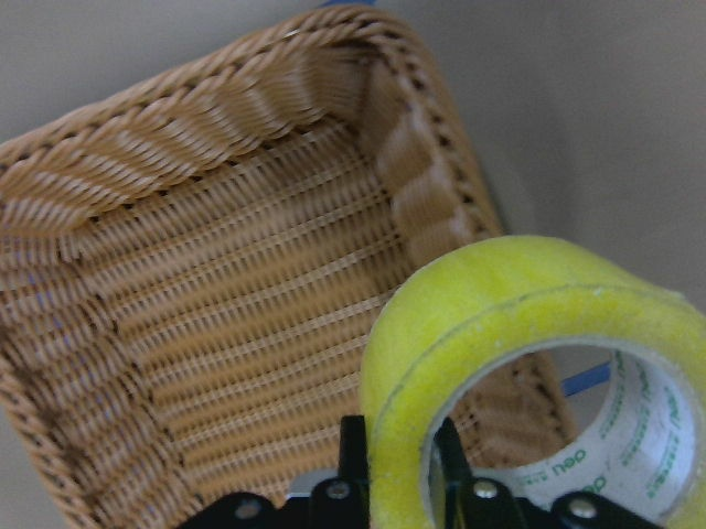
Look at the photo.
pixel (504, 389)-pixel (293, 471) closer to camera: pixel (504, 389)
pixel (449, 158)-pixel (44, 66) closer to camera: pixel (449, 158)
depth reading for pixel (642, 101) (m): 0.263
pixel (117, 67) depth (from camera) (m): 0.276
